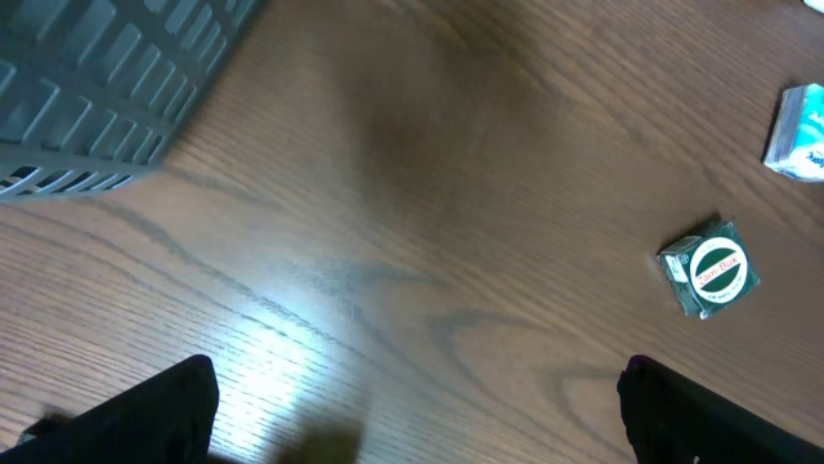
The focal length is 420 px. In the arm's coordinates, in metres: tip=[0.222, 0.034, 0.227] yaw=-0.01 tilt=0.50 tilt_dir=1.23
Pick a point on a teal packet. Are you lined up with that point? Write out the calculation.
Teal packet: pixel (793, 159)
Spot straight below the gripper: (360, 278)
Error right in the picture ~ 0.368 m
Error up in the picture ~ 0.104 m
Picture right, in the arm's axes = (cos(yaw), sin(yaw)) = (cos(-0.01), sin(-0.01)) = (1.000, -0.010)
Picture up, in the arm's axes = (-sin(yaw), cos(yaw)) = (0.010, 1.000)
Move = error right * picture right + error up * picture up = 0.368 * (1.000, -0.010) + 0.104 * (0.010, 1.000) = (0.369, 0.100) m
Goal = tip + move = (0.222, 0.034) + (0.369, 0.100) = (0.591, 0.134) m
Length of the move = sqrt(0.369**2 + 0.100**2) = 0.382 m
Lined up (within 0.02 m)? 0.382 >= 0.02, so no
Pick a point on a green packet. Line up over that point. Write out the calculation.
Green packet: pixel (704, 262)
Spot straight below the gripper: (360, 278)
Error right in the picture ~ 0.287 m
Error up in the picture ~ 0.015 m
Picture right, in the arm's axes = (cos(yaw), sin(yaw)) = (cos(-0.01), sin(-0.01)) = (1.000, -0.010)
Picture up, in the arm's axes = (-sin(yaw), cos(yaw)) = (0.010, 1.000)
Move = error right * picture right + error up * picture up = 0.287 * (1.000, -0.010) + 0.015 * (0.010, 1.000) = (0.287, 0.012) m
Goal = tip + move = (0.222, 0.034) + (0.287, 0.012) = (0.509, 0.046) m
Length of the move = sqrt(0.287**2 + 0.012**2) = 0.287 m
Lined up to begin with (within 0.02 m)? 0.287 >= 0.02, so no
